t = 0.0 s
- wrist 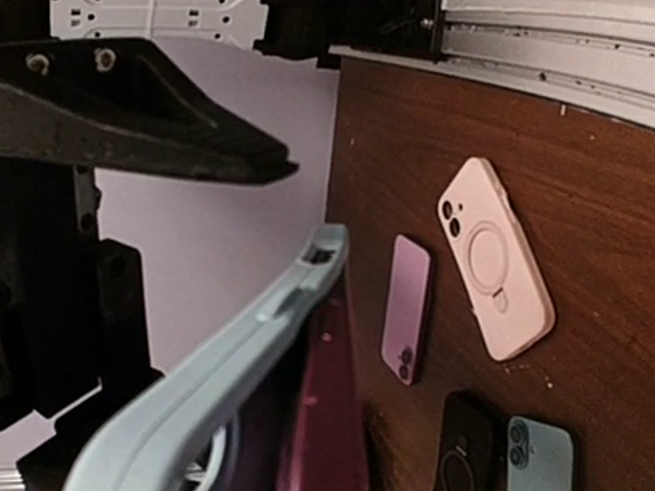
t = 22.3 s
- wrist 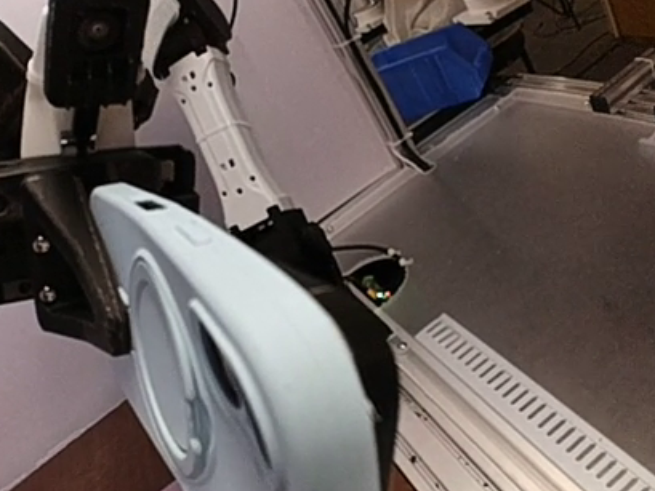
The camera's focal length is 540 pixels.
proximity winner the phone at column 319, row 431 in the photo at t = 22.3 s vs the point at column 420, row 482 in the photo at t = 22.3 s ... The phone at column 319, row 431 in the photo at t = 22.3 s
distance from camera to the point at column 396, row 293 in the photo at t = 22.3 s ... 59.5 centimetres
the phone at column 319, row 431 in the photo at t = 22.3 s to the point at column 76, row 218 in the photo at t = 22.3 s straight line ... 14.1 centimetres
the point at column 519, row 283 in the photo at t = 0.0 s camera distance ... 36.4 centimetres
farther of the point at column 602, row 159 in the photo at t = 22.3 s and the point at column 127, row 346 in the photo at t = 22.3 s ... The point at column 602, row 159 in the photo at t = 22.3 s
